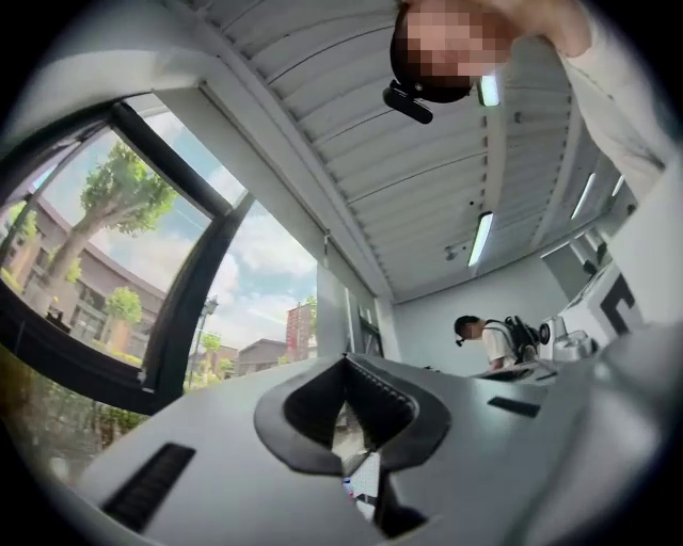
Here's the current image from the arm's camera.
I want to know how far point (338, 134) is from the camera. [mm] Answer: 1195 mm
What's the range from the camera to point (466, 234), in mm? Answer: 2221 mm
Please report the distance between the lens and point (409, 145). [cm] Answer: 126.8 cm
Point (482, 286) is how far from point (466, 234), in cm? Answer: 152.3 cm
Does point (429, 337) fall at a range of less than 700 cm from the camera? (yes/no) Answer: Yes
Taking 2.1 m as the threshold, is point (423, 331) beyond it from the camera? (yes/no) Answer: Yes
